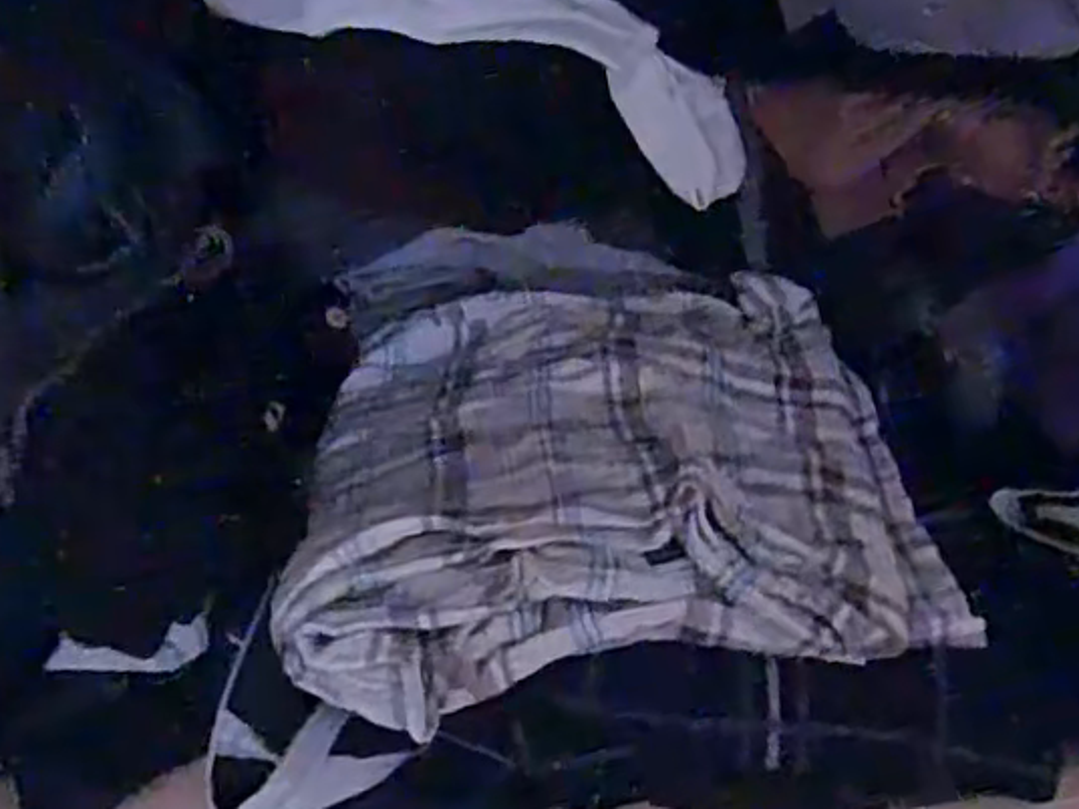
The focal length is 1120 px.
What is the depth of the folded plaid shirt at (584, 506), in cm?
46.0
